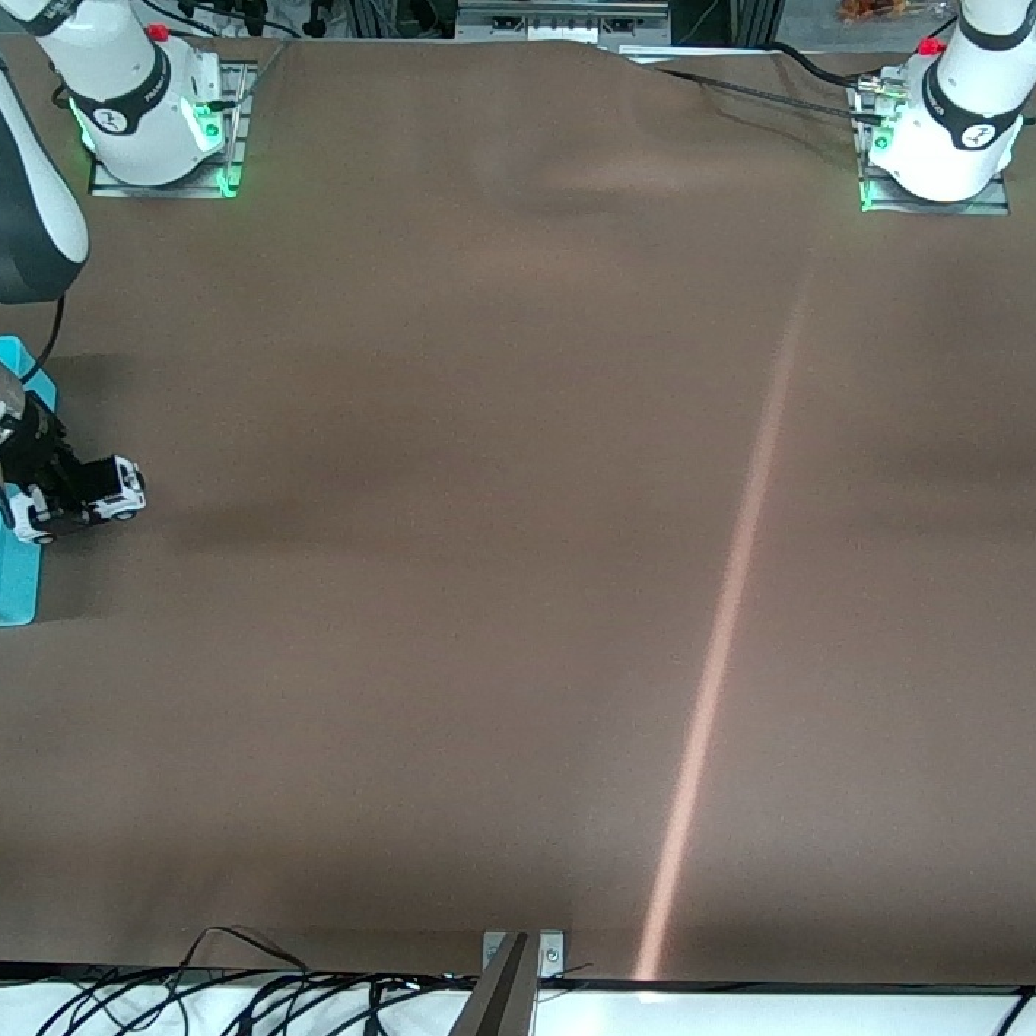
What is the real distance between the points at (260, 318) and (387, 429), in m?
0.223
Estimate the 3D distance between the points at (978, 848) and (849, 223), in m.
0.770
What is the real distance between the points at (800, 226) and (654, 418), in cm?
33.5
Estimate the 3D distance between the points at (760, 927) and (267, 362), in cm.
85.1
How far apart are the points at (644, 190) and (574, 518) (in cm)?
45.9
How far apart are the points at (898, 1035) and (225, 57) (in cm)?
144.8
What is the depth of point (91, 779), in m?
1.015
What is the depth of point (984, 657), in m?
1.056
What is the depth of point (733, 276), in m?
1.208
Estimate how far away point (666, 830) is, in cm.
100.0
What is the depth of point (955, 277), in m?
1.208
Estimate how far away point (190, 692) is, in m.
1.041
